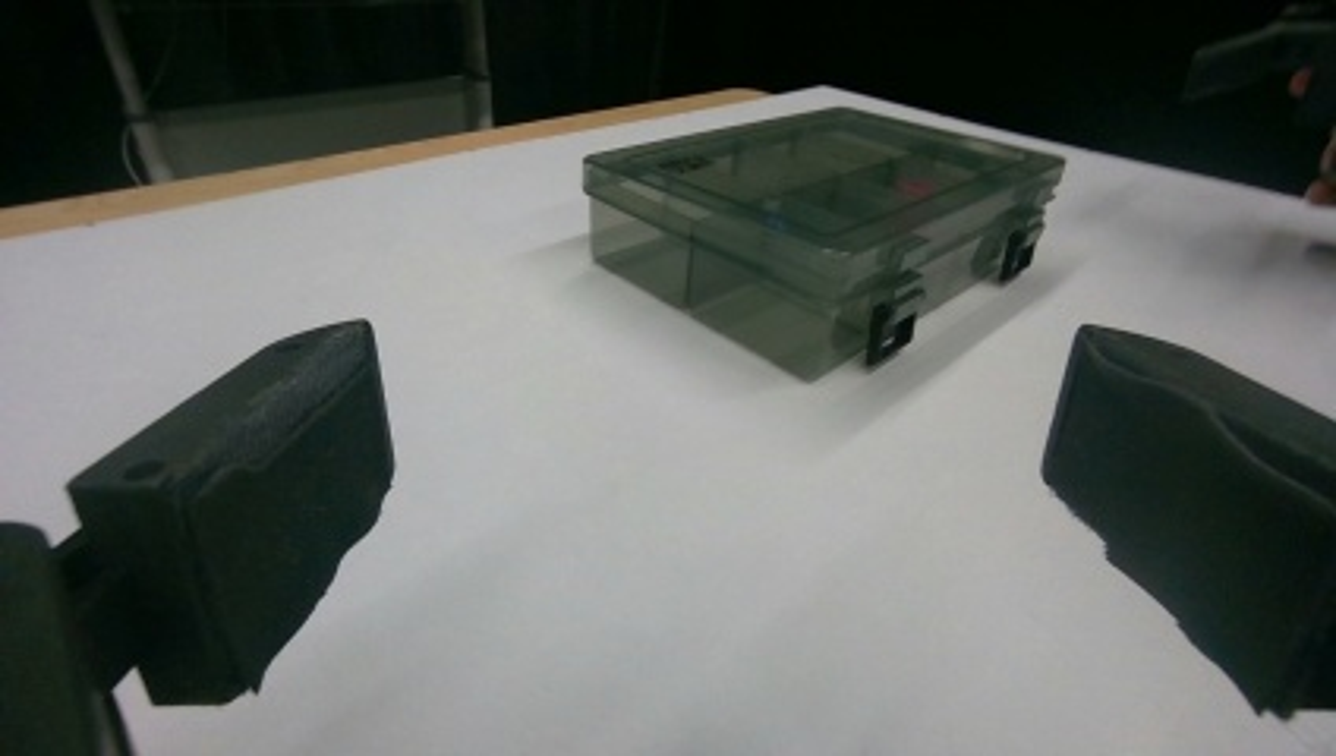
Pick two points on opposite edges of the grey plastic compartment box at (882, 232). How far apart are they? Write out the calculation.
Real span ≈ 20.2 cm
Edge pixels: (630, 281), (1048, 200)
Span in the image = √((1048 - 630)² + (281 - 200)²) = 426 px
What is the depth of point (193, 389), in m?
0.218
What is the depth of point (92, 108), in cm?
153.5
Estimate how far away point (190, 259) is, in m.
0.288
